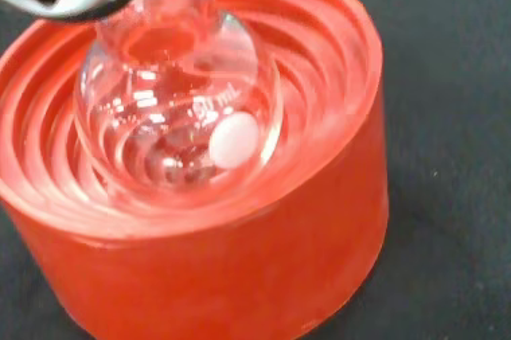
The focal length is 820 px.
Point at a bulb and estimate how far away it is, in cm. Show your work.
Pixel: (180, 106)
Endpoints: (81, 144), (251, 32)
Apparent size = sqrt((251 - 81)^2 + (144 - 32)^2) = 204 px
Physical size ≈ 4.7 cm
Distance = focal length * physical size / apparent size = 820 * 4.7 / 204 = 18.9 cm
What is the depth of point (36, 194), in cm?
17.9
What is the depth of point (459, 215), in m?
0.206
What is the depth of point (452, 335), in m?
0.185
